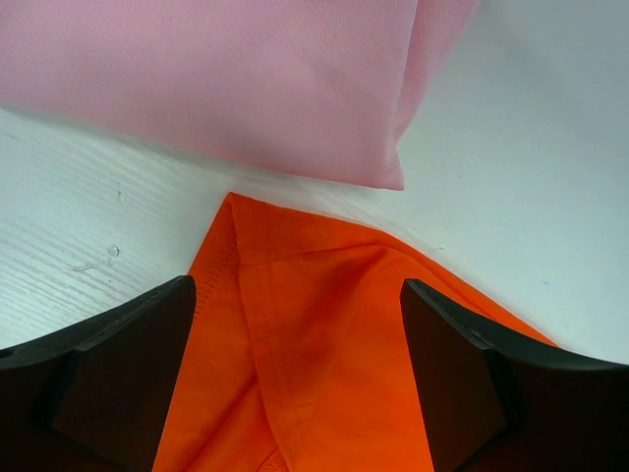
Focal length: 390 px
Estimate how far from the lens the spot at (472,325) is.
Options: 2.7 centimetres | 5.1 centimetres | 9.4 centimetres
9.4 centimetres
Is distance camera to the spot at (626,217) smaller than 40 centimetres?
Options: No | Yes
Yes
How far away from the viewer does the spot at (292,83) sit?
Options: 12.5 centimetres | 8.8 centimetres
12.5 centimetres
